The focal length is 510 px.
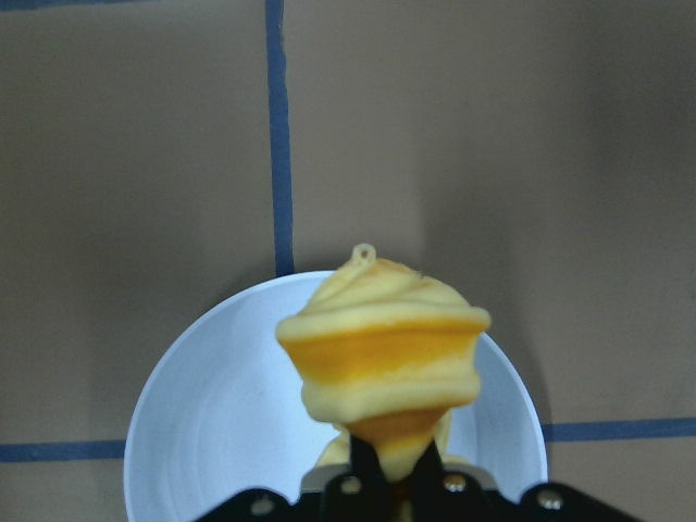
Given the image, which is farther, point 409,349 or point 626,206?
point 626,206

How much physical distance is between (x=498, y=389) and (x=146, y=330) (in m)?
0.182

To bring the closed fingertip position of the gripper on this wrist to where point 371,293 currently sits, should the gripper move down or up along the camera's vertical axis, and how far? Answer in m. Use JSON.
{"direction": "up", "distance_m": 0.049}

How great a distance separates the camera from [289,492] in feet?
0.870

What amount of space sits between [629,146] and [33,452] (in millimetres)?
351

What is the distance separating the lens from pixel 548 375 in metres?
0.261

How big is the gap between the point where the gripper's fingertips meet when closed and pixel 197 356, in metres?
0.124

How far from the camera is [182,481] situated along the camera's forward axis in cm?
26.0

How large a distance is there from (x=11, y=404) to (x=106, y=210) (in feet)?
0.383

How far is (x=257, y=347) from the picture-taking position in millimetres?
259

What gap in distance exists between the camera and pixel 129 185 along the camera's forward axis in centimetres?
26.2

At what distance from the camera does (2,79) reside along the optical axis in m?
0.262

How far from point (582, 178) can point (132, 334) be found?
0.246 m

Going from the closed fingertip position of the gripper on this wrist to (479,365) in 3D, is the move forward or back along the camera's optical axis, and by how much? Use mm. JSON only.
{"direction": "forward", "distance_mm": 84}

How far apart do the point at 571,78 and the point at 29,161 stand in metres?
0.282

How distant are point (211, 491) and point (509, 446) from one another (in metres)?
0.154

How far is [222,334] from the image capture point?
248mm

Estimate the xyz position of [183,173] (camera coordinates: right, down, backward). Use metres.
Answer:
(-0.086, -0.045, -0.261)

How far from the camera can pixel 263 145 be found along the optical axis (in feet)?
0.852

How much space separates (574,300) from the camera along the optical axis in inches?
10.19

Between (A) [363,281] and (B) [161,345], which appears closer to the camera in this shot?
(A) [363,281]

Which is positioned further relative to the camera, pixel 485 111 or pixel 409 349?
pixel 485 111

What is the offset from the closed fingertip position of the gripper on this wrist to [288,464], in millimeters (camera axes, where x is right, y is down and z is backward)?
(-44, 49, -105)

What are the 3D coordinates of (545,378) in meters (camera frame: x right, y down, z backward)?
(0.101, 0.061, -0.261)

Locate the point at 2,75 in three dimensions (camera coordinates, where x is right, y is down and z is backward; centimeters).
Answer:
(-18.1, -9.7, -26.2)
